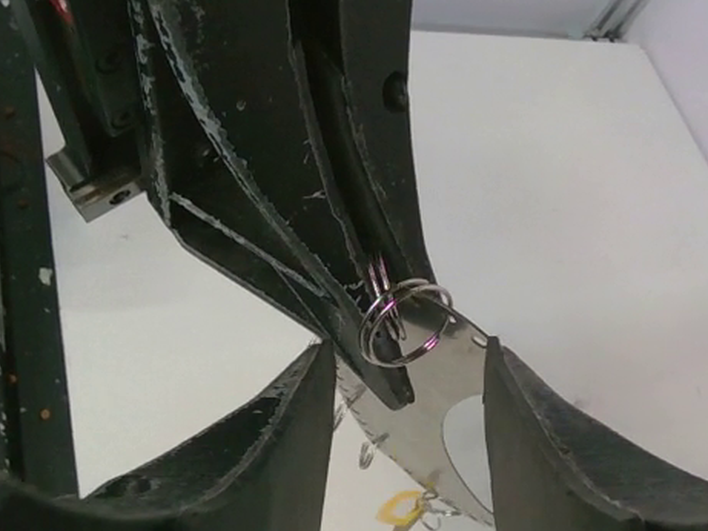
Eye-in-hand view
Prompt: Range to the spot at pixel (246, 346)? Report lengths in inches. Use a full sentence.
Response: Relative to the camera, the spot at pixel (246, 346) sits at a depth of 19.6 inches.

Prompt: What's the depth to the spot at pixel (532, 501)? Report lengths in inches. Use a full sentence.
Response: The spot at pixel (532, 501) lies at roughly 3.4 inches from the camera.

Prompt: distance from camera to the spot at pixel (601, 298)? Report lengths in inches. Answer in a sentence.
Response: The distance between the camera and the spot at pixel (601, 298) comes out to 24.2 inches.

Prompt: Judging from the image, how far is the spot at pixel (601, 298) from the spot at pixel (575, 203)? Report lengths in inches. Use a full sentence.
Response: A string stretched from the spot at pixel (601, 298) to the spot at pixel (575, 203) would measure 4.3 inches.

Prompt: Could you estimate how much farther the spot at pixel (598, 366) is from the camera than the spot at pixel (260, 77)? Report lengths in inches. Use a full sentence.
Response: Behind the spot at pixel (260, 77), at a greater camera distance, sits the spot at pixel (598, 366), by 18.0 inches.

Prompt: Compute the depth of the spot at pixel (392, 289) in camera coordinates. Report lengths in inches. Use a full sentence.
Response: The estimated depth of the spot at pixel (392, 289) from the camera is 6.2 inches.

